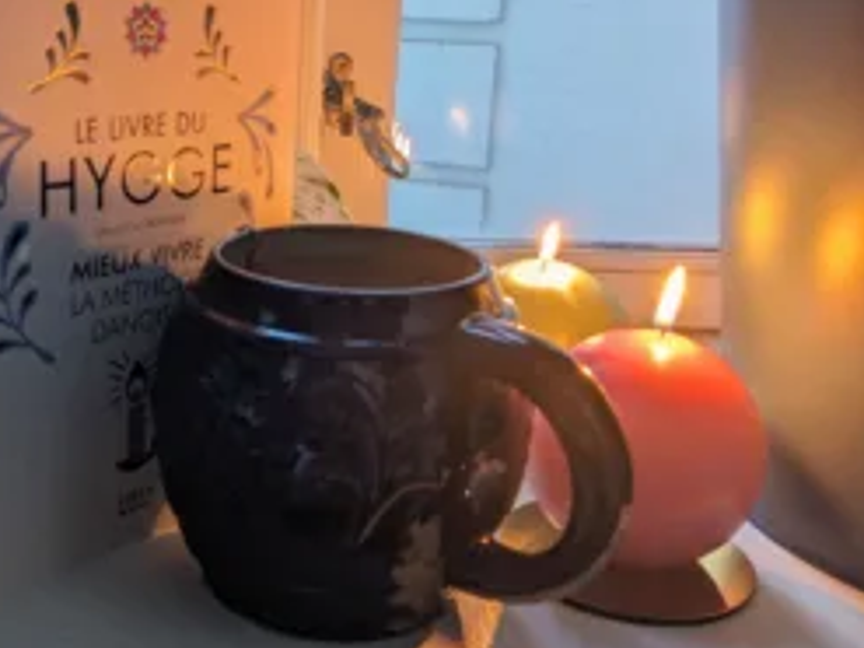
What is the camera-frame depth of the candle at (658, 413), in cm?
33.9
